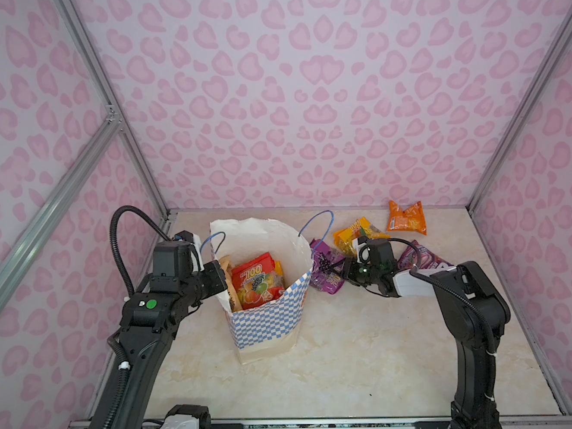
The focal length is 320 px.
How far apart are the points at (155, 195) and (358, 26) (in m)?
0.850
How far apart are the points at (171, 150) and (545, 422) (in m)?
1.283
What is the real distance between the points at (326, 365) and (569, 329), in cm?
64.3
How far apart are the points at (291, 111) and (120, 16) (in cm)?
47.6
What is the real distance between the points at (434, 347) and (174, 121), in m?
1.002
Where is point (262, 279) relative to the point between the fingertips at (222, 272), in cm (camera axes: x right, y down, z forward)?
8.5, 3.0, 9.3
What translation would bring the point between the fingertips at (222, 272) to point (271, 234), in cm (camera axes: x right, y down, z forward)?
10.7, -9.2, 11.5
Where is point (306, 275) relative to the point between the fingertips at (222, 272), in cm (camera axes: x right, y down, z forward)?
19.8, 0.4, -2.2
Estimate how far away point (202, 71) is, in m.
0.882
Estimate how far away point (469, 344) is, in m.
0.572
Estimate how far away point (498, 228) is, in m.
1.134
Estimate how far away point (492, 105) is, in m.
0.965
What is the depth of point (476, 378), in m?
0.606
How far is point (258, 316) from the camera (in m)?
0.723
